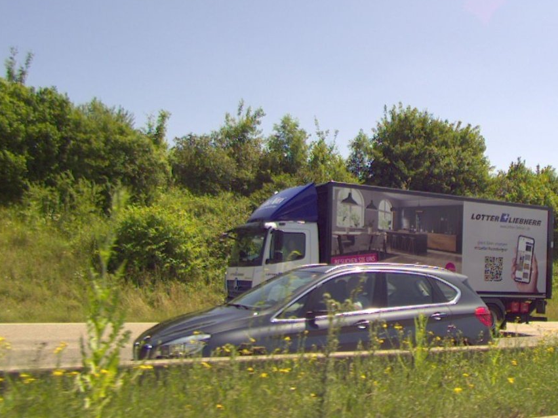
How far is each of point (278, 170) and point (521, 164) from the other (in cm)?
2023

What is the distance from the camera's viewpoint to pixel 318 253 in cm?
1520

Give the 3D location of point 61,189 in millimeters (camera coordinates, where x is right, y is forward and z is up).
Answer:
(-9006, 29114, 727)

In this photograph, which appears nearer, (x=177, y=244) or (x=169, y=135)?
(x=177, y=244)

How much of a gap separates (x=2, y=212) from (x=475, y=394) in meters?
27.0

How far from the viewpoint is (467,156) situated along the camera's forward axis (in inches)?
1418

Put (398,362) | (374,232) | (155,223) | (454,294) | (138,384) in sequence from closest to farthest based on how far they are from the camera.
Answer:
(138,384) → (398,362) → (454,294) → (374,232) → (155,223)

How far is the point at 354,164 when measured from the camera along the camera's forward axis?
122 feet

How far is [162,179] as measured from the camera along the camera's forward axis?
3305cm

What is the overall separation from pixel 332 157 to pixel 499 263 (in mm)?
18026

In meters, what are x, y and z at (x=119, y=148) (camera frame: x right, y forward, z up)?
(-7.08, 30.97, 2.54)

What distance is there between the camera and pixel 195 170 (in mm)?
34956

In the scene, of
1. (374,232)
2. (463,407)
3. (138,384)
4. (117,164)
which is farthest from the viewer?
(117,164)

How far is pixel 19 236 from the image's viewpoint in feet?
86.6

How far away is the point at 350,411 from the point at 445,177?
3453 cm

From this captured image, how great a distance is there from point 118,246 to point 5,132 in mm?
6844

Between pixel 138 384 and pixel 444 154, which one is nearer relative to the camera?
pixel 138 384

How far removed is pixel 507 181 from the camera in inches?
1623

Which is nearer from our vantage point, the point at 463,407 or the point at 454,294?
the point at 463,407

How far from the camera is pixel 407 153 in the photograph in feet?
119

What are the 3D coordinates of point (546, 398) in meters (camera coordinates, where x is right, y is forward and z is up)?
(1.47, 3.33, -1.00)

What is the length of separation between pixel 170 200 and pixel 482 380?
1067 inches

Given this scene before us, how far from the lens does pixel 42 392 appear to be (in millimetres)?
3479
